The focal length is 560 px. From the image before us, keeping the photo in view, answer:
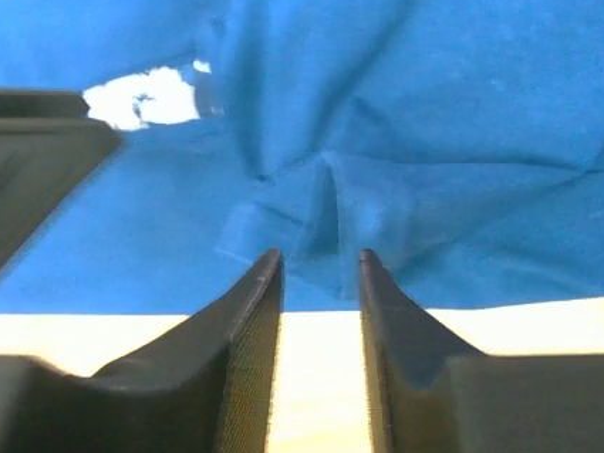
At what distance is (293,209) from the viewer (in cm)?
26.2

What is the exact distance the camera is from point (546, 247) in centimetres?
20.1

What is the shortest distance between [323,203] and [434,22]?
0.291ft

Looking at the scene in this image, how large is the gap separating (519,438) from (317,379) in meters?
0.277

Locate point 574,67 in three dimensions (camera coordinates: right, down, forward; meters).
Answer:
(0.096, -0.056, 0.186)

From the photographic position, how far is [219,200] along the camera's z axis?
297mm

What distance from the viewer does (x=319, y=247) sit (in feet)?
0.844

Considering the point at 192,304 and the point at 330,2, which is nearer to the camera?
the point at 330,2

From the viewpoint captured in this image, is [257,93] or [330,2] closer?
[330,2]

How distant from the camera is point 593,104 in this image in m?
0.186

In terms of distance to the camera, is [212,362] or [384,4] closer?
[212,362]

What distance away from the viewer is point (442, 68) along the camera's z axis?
0.697ft

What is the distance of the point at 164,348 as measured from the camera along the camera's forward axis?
88 millimetres

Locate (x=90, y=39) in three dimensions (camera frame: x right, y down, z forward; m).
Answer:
(-0.119, -0.106, 0.315)

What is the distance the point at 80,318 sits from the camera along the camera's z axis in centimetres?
40.0

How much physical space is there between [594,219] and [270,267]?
0.125m

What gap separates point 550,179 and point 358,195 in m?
0.076

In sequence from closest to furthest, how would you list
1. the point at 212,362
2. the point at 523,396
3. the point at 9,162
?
the point at 523,396 → the point at 212,362 → the point at 9,162

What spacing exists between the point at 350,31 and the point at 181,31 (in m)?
0.101

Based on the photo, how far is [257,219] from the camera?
27.9cm

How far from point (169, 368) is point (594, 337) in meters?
0.195

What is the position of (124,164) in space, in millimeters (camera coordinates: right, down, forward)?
(-104, -37, 332)

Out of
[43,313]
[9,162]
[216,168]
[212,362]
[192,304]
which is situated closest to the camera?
[212,362]
